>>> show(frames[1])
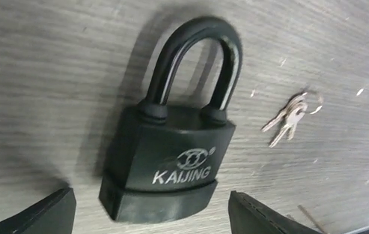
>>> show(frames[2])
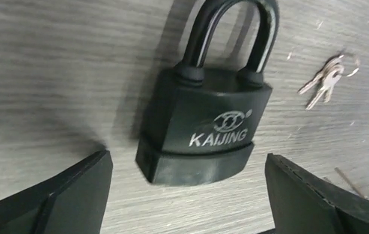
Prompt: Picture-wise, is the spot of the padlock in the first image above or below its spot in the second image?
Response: below

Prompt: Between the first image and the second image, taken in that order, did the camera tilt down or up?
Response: down

